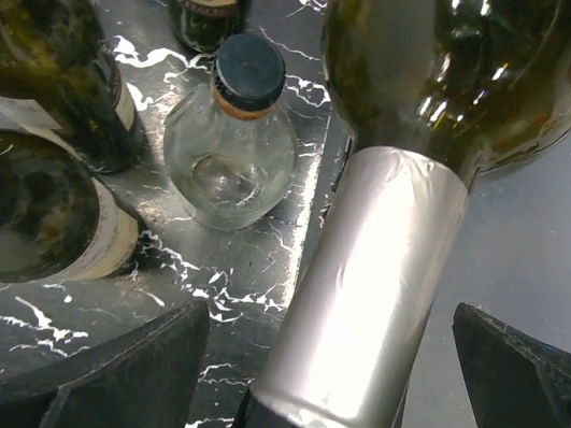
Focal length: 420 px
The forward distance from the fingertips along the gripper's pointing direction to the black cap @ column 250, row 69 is 8.0 centimeters.
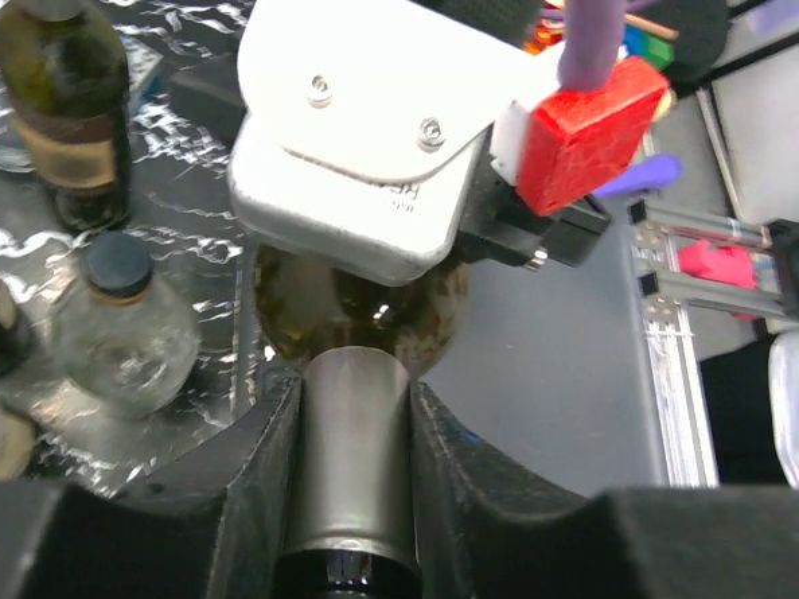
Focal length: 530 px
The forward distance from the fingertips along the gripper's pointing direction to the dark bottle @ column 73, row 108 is 21.5 centimeters.
